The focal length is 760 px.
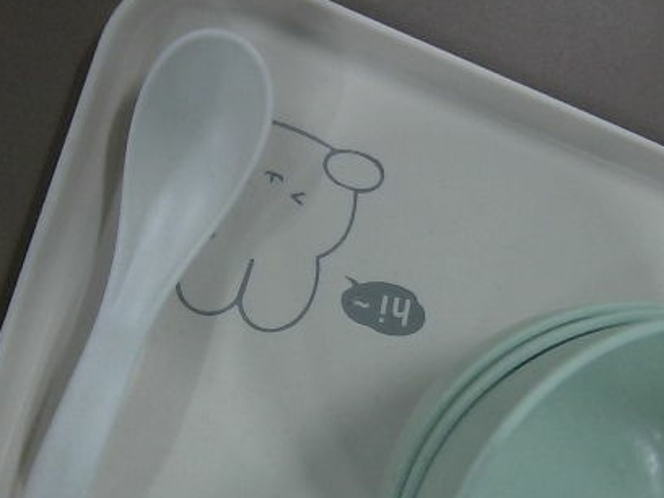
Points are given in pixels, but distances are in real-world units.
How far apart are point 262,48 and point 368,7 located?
3.6 cm

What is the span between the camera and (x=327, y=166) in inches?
9.34

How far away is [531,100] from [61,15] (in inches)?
5.57

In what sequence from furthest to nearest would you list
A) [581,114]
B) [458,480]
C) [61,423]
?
[581,114] > [61,423] > [458,480]

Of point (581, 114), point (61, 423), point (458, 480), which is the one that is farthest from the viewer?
point (581, 114)

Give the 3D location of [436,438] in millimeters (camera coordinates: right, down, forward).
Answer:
(29, 52, 203)

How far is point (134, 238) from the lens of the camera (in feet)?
0.712

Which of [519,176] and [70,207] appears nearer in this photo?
[70,207]

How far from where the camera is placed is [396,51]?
23.4 centimetres

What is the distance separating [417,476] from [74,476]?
98 mm

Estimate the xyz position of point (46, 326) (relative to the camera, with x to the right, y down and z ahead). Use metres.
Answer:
(-0.081, 0.022, 0.221)

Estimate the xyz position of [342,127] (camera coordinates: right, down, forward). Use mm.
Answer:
(3, -38, 237)

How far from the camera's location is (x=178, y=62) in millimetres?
210

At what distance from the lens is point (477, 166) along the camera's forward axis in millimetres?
245

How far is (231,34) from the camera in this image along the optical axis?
21.0cm

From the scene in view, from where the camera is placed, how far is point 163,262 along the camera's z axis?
0.219 meters

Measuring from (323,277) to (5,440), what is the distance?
4.05 inches

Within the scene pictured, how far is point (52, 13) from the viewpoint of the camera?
22.2cm

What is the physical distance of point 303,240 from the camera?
9.33 inches

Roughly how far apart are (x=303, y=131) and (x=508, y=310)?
0.089 meters

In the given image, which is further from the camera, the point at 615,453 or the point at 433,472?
the point at 615,453

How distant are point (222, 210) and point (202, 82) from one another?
36 mm

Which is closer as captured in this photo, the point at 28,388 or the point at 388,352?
the point at 28,388
